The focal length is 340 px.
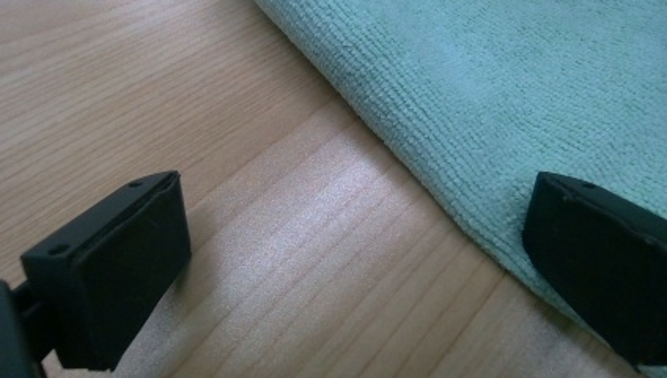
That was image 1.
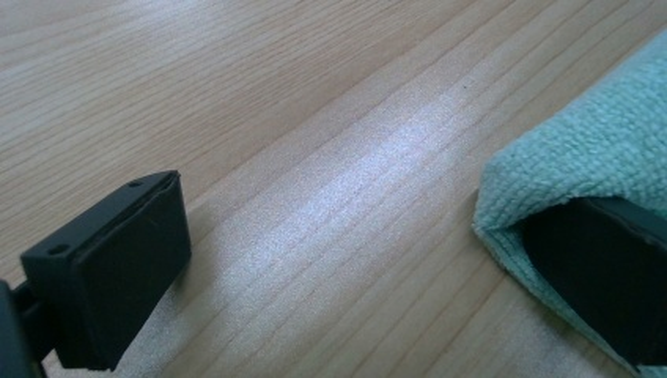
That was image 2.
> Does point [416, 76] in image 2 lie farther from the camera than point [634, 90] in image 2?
Yes
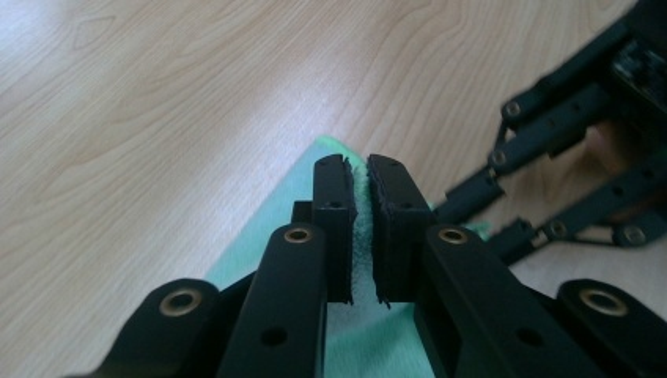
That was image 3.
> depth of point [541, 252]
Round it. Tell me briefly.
Looks like 0.19 m.
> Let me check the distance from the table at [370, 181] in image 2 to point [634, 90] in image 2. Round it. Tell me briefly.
About 0.07 m.
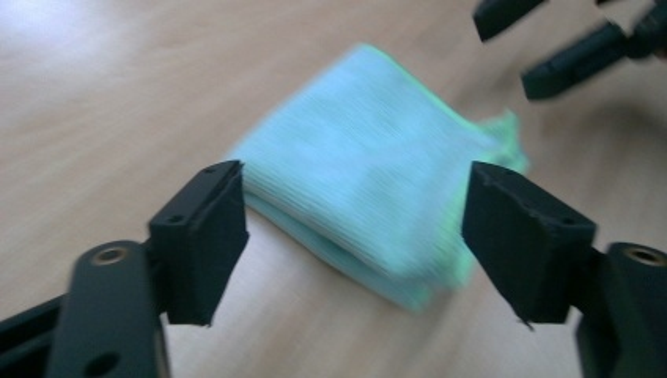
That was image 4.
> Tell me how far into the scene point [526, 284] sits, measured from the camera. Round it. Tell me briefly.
Point [526, 284] sits about 0.08 m away.
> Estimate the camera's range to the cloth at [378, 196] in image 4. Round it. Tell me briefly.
About 0.17 m from the camera.
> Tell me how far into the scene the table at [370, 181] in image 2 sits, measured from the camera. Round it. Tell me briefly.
That's 0.11 m.
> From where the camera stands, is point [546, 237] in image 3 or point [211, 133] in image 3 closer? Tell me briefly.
The nearer one is point [546, 237] in image 3.
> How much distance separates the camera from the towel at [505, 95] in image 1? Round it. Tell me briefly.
0.10 m from the camera.
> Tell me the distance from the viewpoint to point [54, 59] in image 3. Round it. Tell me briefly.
Close to 0.19 m.
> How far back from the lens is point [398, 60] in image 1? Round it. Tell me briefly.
It's 0.10 m away.
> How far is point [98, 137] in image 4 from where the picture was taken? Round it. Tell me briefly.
Looks like 0.19 m.
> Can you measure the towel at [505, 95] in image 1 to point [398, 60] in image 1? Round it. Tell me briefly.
My estimate is 0.03 m.
